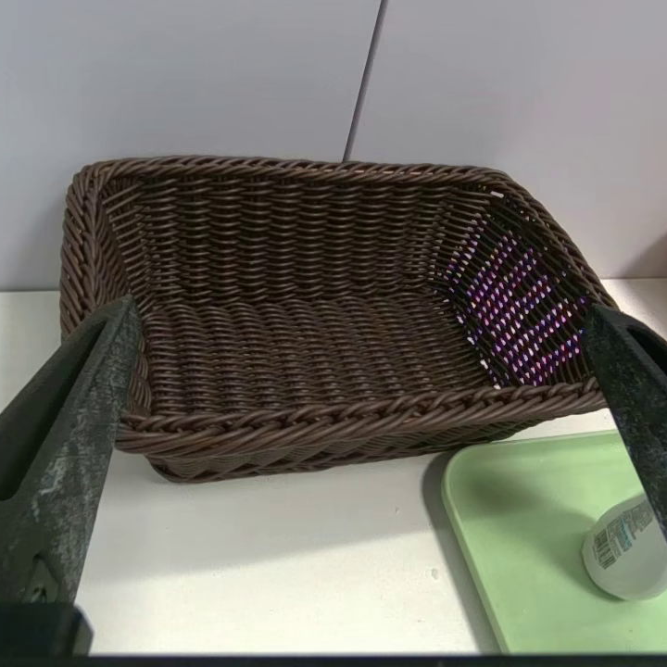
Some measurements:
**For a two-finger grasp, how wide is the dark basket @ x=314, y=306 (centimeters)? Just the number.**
18.7

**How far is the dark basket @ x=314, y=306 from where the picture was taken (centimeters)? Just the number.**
43.4

